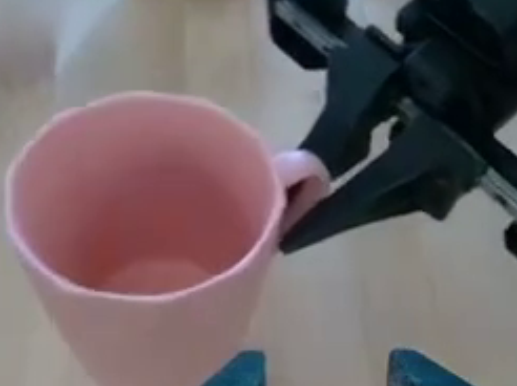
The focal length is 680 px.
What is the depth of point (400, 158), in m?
0.266
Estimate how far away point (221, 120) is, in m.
0.245
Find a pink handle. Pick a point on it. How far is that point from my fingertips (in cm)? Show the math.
Where the fingertips would meet: pixel (324, 375), depth ≈ 11.0 cm
Pink handle: pixel (303, 175), depth ≈ 26.3 cm
Ahead = object depth − fingertip depth = 26.3 − 11.0 = 15.3 cm
Right of the fingertips ≈ 0.6 cm
Down from the fingertips ≈ -5.1 cm
Straight-line distance = √(ahead² + right² + down²) = √(15.3² + 0.6² + (-5.1)²) = 16.1 cm
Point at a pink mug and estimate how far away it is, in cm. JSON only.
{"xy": [154, 208], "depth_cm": 28.6}
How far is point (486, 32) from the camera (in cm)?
23.7
